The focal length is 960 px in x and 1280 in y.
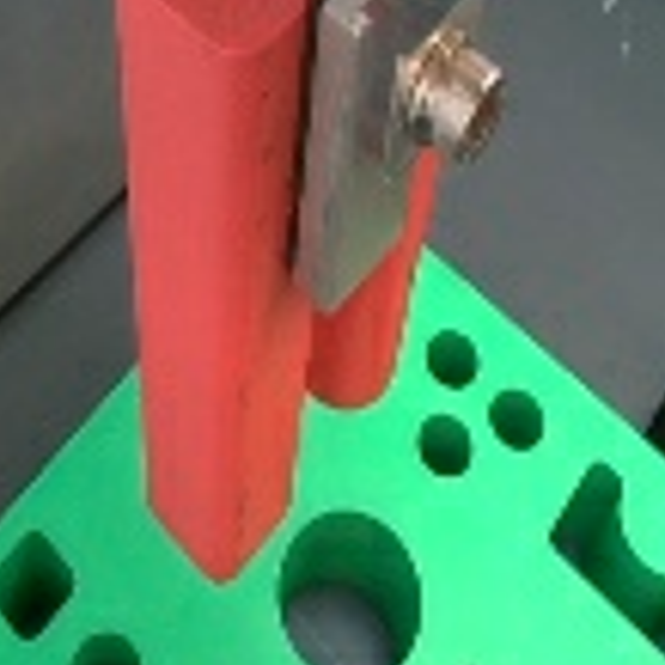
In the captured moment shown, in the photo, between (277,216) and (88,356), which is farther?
(88,356)

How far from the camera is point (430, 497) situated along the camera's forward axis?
14.71 inches

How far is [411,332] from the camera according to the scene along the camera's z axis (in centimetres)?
40.7

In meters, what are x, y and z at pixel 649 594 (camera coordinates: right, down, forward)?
(0.120, 0.076, 0.381)

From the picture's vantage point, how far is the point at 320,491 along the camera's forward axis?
0.370 meters

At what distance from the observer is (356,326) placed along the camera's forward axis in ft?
0.623

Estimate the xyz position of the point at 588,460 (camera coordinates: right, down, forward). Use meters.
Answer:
(0.099, 0.038, 0.389)

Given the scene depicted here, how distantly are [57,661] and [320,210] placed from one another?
0.243m

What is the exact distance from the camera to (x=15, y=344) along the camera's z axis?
1.450 feet

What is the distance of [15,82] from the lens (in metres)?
0.439

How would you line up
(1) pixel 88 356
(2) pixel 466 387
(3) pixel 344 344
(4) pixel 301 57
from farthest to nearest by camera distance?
(1) pixel 88 356, (2) pixel 466 387, (3) pixel 344 344, (4) pixel 301 57

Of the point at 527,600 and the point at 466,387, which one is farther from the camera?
the point at 466,387

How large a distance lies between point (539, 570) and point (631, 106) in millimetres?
259

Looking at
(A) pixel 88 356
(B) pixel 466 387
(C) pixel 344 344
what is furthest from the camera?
(A) pixel 88 356

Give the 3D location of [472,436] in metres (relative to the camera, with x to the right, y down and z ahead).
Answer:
(0.054, 0.031, 0.388)

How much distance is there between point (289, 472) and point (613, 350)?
0.323m

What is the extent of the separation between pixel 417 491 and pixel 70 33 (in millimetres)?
237

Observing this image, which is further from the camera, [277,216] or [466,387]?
[466,387]

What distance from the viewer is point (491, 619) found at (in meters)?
0.354

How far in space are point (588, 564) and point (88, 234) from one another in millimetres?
262

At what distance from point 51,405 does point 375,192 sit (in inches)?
12.88

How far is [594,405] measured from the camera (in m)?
0.400

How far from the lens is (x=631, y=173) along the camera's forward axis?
1.732 ft
